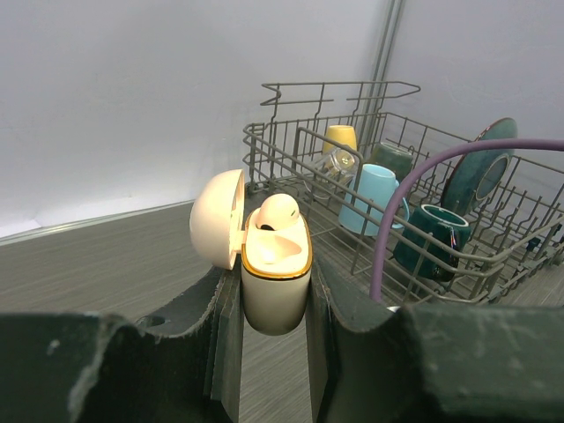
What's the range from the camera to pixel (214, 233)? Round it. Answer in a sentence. Judging by eye, pixel (214, 233) is 4 in from the camera.
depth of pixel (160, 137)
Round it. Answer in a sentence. The distance from the camera to pixel (160, 137) is 25 in.
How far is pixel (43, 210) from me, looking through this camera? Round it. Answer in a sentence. The depth of pixel (43, 210) is 22 in.
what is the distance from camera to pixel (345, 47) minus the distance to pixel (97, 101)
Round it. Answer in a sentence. The camera's distance to pixel (345, 47) is greater than its distance to pixel (97, 101) by 11 in.
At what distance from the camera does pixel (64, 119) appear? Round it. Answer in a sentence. The distance between the lens and pixel (64, 119) is 21 in.
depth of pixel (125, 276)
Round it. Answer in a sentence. The distance from the camera to pixel (125, 276) comes out to 19 in.
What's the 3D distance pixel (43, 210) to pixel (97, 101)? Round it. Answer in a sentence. Measured point to point, pixel (43, 210) and pixel (97, 101) are 8 in apart.
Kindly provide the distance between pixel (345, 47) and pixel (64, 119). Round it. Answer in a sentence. The distance of pixel (345, 47) from pixel (64, 119) is about 24 in.
